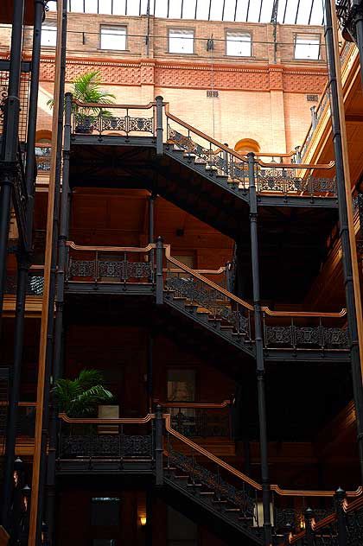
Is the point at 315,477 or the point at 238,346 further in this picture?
the point at 315,477

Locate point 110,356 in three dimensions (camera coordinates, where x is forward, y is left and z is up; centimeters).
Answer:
(2734, 216, -253)

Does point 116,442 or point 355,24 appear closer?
point 355,24

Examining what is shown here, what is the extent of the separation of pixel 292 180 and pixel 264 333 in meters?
4.40

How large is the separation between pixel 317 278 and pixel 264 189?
4.13 meters

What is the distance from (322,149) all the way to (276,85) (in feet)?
24.7

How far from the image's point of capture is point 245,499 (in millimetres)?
19672

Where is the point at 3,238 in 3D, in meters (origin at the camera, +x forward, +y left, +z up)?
(11.47, 2.27, 0.43)

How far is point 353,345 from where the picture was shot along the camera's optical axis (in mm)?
16344

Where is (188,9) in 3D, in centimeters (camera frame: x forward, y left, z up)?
(3319, -27, 973)

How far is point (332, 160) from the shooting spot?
25203 millimetres

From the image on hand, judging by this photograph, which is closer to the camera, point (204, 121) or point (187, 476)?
point (187, 476)

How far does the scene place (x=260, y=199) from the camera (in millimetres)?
23219

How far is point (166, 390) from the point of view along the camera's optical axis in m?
27.1

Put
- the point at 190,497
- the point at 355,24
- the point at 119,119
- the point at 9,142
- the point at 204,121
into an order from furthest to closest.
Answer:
1. the point at 204,121
2. the point at 119,119
3. the point at 190,497
4. the point at 355,24
5. the point at 9,142

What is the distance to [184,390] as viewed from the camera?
27.2 m

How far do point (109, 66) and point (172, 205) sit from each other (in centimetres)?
680

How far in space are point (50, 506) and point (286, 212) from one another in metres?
9.80

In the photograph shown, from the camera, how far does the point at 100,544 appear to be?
2506 cm

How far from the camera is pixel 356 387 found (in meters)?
16.1

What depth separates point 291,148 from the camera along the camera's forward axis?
3069cm

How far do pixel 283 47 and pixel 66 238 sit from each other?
14.2 metres

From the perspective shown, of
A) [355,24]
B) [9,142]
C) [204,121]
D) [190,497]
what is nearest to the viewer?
[9,142]
